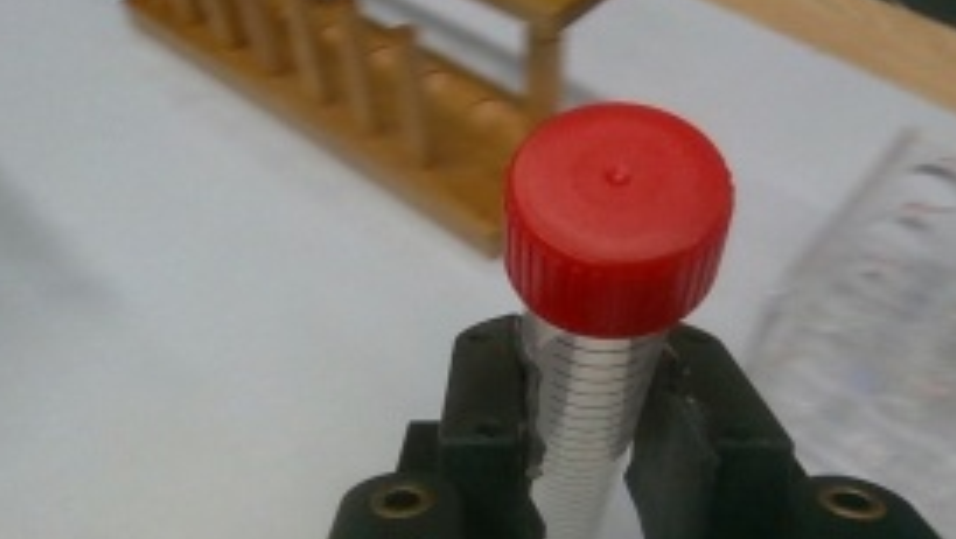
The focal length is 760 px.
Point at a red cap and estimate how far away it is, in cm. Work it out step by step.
Location: (618, 194)
Endpoints: (618, 106), (618, 337)
Apparent span = 337 − 106 = 231 px
Real span ≈ 1.9 cm
Depth = focal length × real span / apparent span = 760 × 1.9 / 231 = 6.3 cm
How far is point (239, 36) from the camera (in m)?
0.337
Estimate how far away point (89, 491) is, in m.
0.232
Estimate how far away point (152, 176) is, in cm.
31.4
